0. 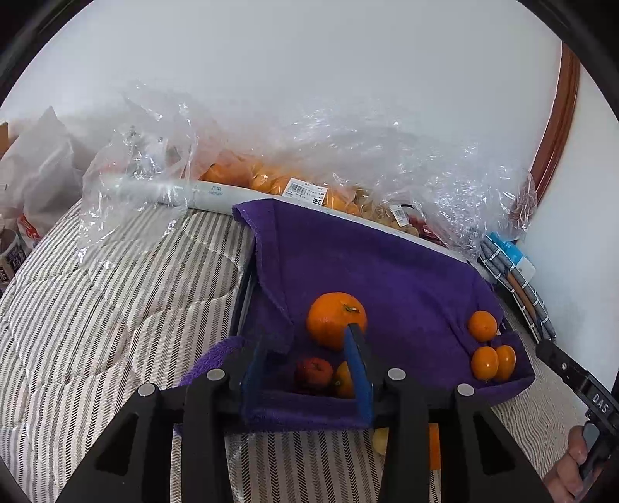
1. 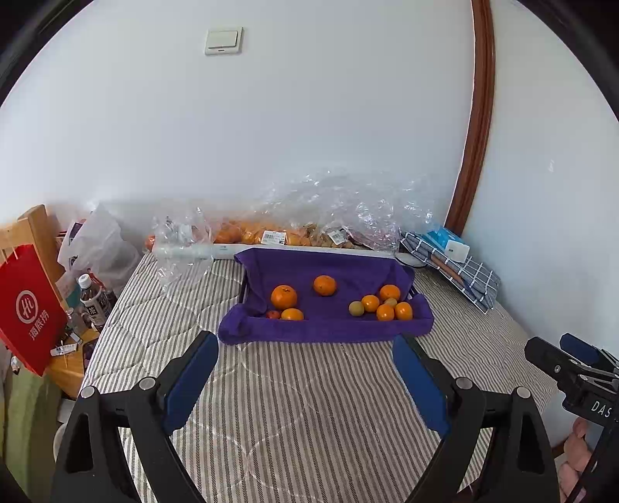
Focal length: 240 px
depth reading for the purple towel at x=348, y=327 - 0.338 m
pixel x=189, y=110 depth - 0.446 m
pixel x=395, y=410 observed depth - 0.253 m
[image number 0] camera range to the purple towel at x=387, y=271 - 0.267 m
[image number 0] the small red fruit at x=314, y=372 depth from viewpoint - 0.130 m
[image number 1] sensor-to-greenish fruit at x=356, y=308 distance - 0.390 m
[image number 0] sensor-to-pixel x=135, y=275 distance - 0.163 m
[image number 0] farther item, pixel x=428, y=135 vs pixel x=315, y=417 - pixel x=428, y=135
